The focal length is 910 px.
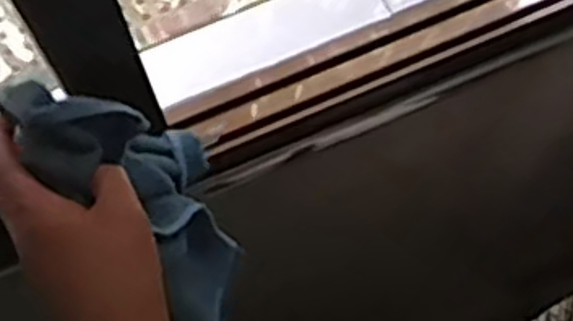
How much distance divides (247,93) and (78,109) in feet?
1.150

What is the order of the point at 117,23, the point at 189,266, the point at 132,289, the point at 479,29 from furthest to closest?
the point at 479,29, the point at 189,266, the point at 117,23, the point at 132,289

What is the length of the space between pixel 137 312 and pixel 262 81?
40.9 cm

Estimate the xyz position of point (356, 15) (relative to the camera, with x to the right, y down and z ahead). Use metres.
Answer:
(0.063, -0.132, 0.822)

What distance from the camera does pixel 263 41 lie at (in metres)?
0.828

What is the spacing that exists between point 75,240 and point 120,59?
137 mm

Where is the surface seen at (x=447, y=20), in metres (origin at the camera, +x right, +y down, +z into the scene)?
(0.142, -0.125, 0.806)

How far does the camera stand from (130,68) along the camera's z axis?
0.547m

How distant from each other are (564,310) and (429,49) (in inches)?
16.25

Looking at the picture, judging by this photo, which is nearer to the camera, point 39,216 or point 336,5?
point 39,216

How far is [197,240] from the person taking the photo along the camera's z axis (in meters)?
0.572

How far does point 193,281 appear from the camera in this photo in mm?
577

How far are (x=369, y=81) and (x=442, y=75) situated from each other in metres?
0.067

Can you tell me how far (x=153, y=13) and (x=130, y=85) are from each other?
0.269 metres

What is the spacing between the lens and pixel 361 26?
0.822m

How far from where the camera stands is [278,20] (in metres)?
0.828

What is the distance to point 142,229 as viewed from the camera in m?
0.447

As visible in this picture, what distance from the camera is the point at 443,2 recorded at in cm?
80.6

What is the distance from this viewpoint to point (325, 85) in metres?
0.825

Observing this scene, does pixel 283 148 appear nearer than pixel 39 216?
No

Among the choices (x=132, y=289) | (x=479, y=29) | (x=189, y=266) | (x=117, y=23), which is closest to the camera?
(x=132, y=289)

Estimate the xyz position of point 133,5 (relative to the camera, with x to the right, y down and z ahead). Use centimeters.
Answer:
(-13.8, -14.0, 81.3)
